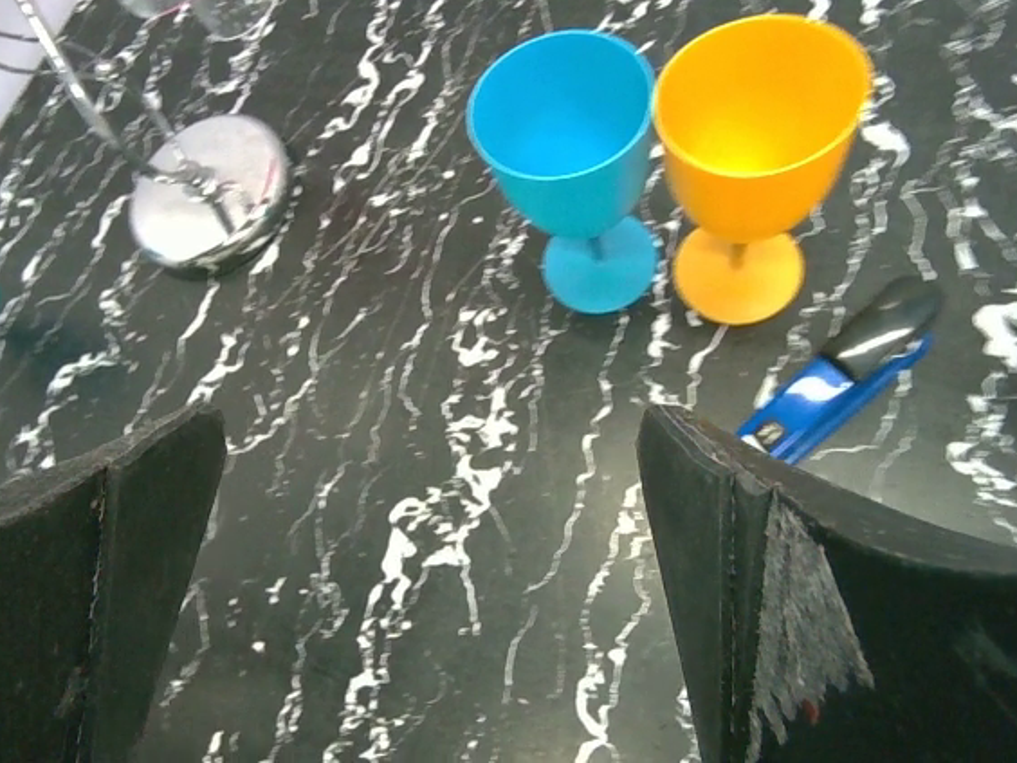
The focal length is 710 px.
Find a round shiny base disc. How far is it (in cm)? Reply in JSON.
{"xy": [181, 231], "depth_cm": 55.5}
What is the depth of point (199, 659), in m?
0.447
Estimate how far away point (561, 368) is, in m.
0.449
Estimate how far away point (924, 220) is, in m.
0.419
